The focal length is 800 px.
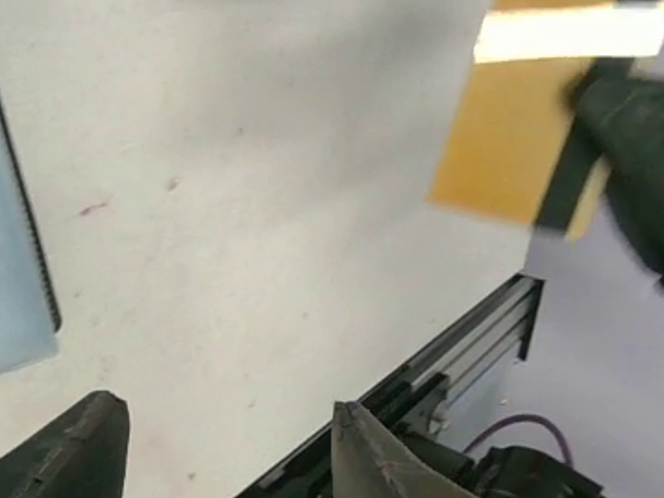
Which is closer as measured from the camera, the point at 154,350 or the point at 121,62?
the point at 121,62

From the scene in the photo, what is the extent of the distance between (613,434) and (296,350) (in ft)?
1.613

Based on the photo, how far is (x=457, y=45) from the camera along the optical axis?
0.505m

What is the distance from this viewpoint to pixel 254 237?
1.234ft

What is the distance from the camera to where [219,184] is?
342 mm

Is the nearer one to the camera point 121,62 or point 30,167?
point 30,167

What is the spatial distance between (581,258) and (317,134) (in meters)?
0.474

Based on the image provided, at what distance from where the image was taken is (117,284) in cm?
30.4

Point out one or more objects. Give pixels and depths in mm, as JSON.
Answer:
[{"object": "gold card", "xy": [555, 63], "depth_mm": 234}]

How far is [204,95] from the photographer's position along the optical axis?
0.318m

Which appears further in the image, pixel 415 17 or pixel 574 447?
pixel 574 447

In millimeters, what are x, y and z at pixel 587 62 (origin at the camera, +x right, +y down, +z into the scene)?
(70, -51, 235)

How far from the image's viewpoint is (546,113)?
236 millimetres

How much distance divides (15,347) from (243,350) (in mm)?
162

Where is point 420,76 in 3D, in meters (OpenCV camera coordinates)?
(0.049, -0.097, 0.475)

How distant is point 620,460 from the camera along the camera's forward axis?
0.815 metres

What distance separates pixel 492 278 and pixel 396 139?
26.9 cm

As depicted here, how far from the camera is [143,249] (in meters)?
0.311
